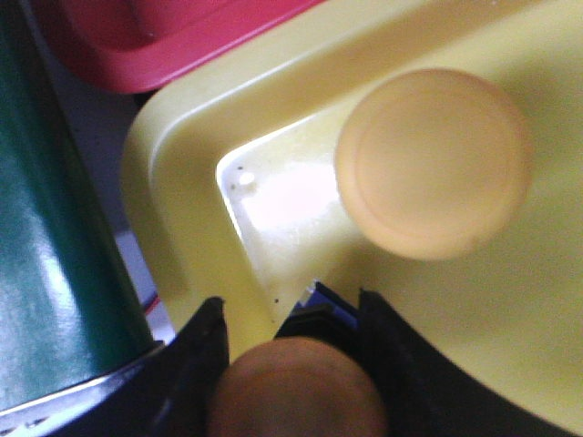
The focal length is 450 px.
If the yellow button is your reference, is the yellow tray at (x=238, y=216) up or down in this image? Down.
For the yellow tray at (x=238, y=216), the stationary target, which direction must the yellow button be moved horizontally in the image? Left.
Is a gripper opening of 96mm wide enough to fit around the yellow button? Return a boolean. True
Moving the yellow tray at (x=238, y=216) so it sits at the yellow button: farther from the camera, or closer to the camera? Closer.
